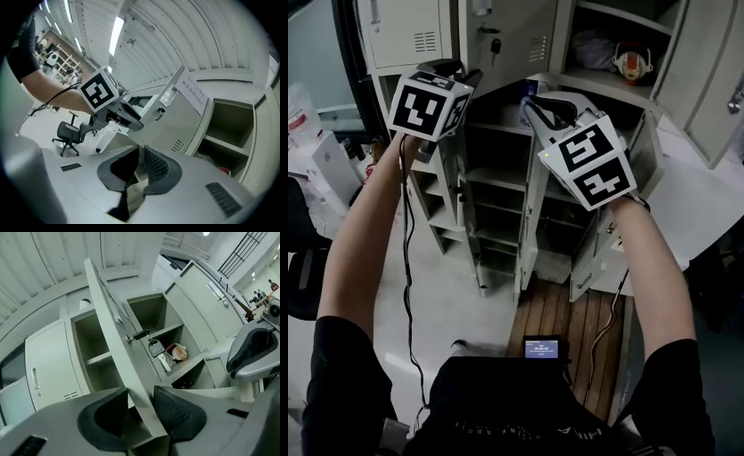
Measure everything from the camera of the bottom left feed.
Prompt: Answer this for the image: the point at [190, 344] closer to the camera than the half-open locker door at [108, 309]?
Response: no

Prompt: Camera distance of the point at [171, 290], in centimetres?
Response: 44.3 cm

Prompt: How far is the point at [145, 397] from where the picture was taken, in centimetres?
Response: 9.6 cm

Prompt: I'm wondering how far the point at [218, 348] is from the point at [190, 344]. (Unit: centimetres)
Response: 17.2 cm

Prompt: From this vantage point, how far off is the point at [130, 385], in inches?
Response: 3.8 in

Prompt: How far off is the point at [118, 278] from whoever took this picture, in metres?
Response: 1.081 m

